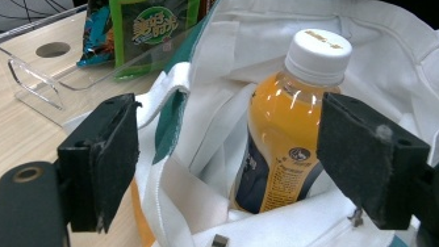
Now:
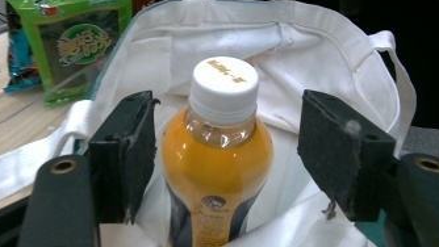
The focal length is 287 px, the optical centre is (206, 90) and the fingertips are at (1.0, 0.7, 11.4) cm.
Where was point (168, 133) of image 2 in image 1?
[258, 93]
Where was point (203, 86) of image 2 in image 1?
[304, 48]
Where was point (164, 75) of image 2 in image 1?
[229, 58]
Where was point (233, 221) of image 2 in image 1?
[307, 178]
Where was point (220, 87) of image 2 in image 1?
[320, 50]
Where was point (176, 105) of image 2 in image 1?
[231, 89]
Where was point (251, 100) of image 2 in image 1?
[344, 65]
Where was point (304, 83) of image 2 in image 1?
[359, 76]
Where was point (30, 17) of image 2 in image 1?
out of view
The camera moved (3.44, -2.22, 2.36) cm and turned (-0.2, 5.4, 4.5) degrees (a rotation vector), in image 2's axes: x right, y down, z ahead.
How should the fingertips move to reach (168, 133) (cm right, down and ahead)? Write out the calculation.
Same point in image 1: (258, 93)
Lens distortion: small
Corrected for the turn = (258, 93) rotated by (0.2, -5.4, -4.5) degrees = (231, 89)
Shift in x = 231 - 168 = 63 px
Pixels from centre = 231 - 206 = 25 px
Depth = (focal length × move right - pixels from centre × move ahead) / shift = (287 × 3.44 - 25 × 2.36) / 63 = (987.28 - 59) / 63 = 928.28 / 63 = 14.7 cm
Right of the camera = (x - centre x) × depth / focal length = (168 - 206) × 14.7 / 287 = -1.9 cm
Down from the camera = (y - centre y) × depth / focal length = (133 - 90) × 14.7 / 287 = 2.2 cm
From the fingertips = (right, down, depth) - fingertips = (-1.9, 2.2, 14.7) - (1.0, 0.7, 11.4) = (-2.9, 1.5, 3.3) cm
Between the fingers? no
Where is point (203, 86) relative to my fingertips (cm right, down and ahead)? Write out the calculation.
Same point in image 1: (304, 48)
Lens distortion: small
Corrected for the turn = (304, 48) rotated by (0.2, -5.4, -4.5) degrees = (271, 42)
Shift in x = 271 - 203 = 68 px
Pixels from centre = 271 - 206 = 65 px
Depth = (focal length × move right - pixels from centre × move ahead) / shift = (287 × 3.44 - 65 × 2.36) / 68 = (987.28 - 153.4) / 68 = 833.88 / 68 = 12.3 cm
Right of the camera = (x - centre x) × depth / focal length = (203 - 206) × 12.3 / 287 = -0.1 cm
Down from the camera = (y - centre y) × depth / focal length = (86 - 90) × 12.3 / 287 = -0.2 cm
From the fingertips = (right, down, depth) - fingertips = (-0.1, -0.2, 12.3) - (1.0, 0.7, 11.4) = (-1.1, -0.9, 0.9) cm
Between the fingers? maybe
